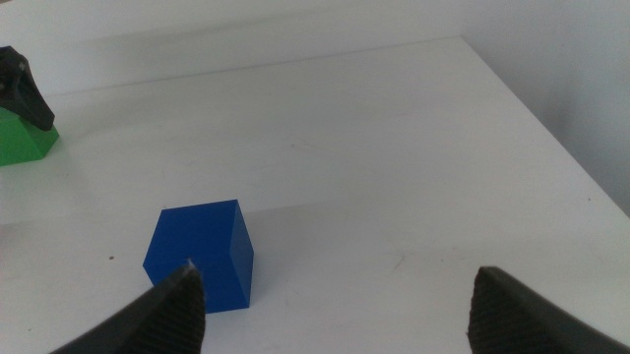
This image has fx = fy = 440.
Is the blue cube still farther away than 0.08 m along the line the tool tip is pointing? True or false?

true

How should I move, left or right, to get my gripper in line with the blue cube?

left

